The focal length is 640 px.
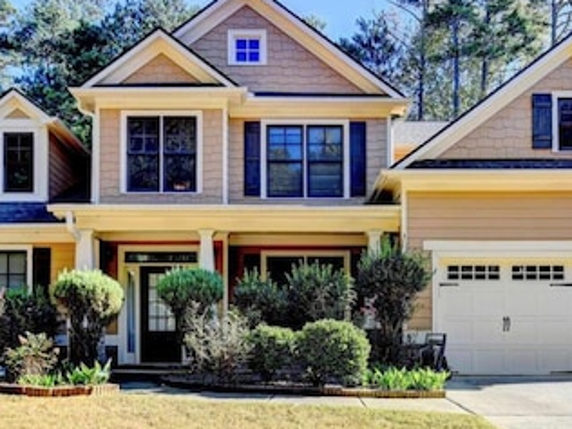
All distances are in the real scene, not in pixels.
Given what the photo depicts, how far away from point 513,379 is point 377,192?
4749 mm

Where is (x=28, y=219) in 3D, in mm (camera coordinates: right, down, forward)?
(-5552, 126, 13552)

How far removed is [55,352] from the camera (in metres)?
9.77

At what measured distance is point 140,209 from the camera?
1253cm

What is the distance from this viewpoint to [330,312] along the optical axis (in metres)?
10.5

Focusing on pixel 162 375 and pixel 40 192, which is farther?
pixel 40 192

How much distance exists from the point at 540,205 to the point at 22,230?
34.4 ft

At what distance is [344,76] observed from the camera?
1481 cm

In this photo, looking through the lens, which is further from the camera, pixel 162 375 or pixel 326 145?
pixel 326 145

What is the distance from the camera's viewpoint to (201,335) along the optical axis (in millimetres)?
9739

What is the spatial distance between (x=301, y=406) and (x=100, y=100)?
8782 millimetres

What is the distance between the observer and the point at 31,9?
35.0 m

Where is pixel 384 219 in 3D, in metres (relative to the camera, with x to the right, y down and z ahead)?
(1.94, 0.13, 12.76)

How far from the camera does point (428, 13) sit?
31101mm

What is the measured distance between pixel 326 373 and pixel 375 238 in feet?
14.8

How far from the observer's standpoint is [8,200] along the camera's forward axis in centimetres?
1450

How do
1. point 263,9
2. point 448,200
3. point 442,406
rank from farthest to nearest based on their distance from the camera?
point 263,9
point 448,200
point 442,406

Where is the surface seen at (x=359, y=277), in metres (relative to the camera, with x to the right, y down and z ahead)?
(1.23, 1.09, 10.80)

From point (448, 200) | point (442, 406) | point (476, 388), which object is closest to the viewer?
point (442, 406)

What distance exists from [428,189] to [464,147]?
4.23 feet

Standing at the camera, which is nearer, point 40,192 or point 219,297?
point 219,297

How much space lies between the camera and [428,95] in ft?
107

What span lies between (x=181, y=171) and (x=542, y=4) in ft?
81.9
